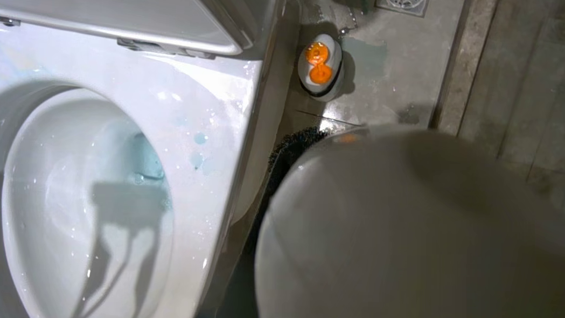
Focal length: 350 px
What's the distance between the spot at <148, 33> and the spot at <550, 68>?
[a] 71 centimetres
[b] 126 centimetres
a
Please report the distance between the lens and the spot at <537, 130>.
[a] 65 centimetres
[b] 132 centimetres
a
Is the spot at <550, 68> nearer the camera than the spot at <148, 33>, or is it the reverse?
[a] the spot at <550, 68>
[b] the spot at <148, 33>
b
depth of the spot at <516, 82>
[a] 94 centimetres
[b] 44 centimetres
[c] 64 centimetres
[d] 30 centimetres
c
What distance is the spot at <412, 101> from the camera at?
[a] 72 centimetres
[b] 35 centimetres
a
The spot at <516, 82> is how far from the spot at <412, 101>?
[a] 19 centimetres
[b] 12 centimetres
a
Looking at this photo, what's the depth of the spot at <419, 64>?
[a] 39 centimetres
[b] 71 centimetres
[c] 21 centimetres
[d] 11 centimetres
b
